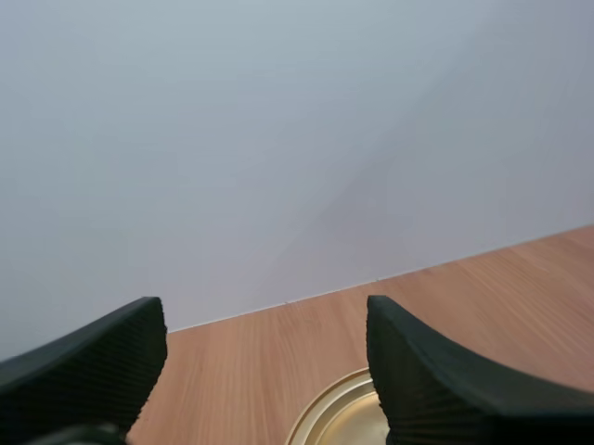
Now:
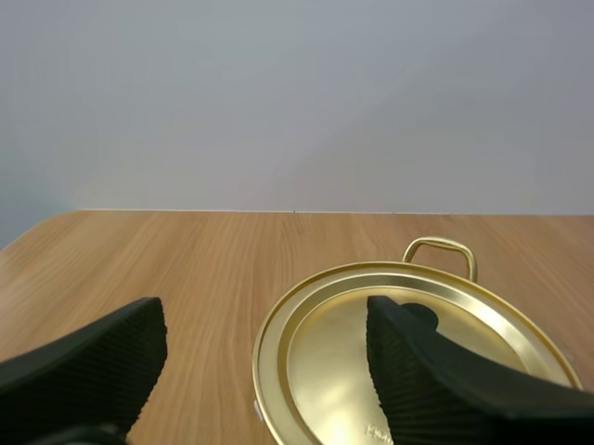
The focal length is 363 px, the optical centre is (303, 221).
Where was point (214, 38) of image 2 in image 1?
[176, 179]
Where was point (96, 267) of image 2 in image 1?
hidden
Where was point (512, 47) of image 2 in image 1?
[436, 120]
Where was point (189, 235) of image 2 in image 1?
[195, 356]
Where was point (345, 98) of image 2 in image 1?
[304, 197]
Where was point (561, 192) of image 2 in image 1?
[520, 221]
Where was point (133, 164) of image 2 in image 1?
[128, 301]
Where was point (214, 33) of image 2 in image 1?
[175, 176]
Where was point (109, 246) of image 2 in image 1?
hidden
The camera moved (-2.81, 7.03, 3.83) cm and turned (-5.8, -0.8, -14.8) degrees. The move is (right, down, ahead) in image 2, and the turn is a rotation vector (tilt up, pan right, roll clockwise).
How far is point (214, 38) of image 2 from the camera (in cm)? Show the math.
Same point in image 1: (176, 179)
Lens distortion: small
Corrected for the turn = (176, 179) rotated by (5.8, 0.8, 14.8) degrees = (199, 111)
Disparity in y = 111 - 38 = 73 px
Pixels from centre = 111 - 221 = -110 px
Depth = (focal length * move down - pixels from centre * move ahead) / disparity = (363 * 7.03 - (-110) * 3.83) / 73 = (2551.89 - (-421.3)) / 73 = 2973.19 / 73 = 40.7 cm
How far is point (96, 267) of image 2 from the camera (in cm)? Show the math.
Same point in image 1: hidden, so can't triangulate
Estimated depth: about 38.9 cm
